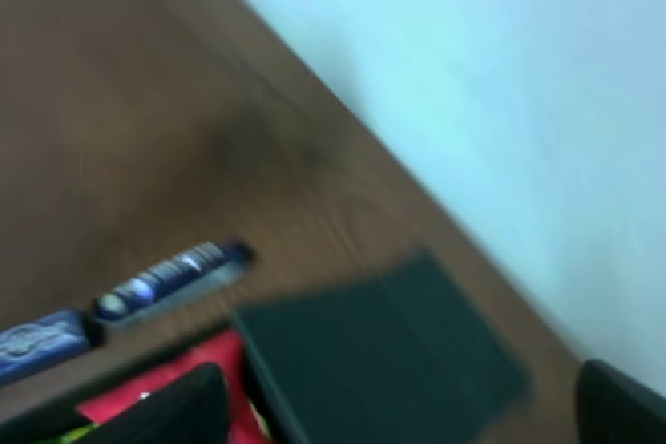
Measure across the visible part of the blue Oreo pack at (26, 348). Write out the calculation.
True span ≈ 4.0 cm
Edges: (18, 326), (35, 370)
Span in pixels = √((35 − 18)² + (370 − 326)²) = 47 px
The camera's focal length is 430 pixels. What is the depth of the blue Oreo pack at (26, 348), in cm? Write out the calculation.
Depth = focal length × true span / span in pixels = 430 × 4.0 / 47 = 36.6 cm
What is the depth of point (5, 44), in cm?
57.3
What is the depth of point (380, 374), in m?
0.389
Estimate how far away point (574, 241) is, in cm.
48.7
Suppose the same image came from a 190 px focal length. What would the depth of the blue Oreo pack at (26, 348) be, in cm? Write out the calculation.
Depth = focal length × true span / span in pixels = 190 × 4.0 / 47 = 16.2 cm
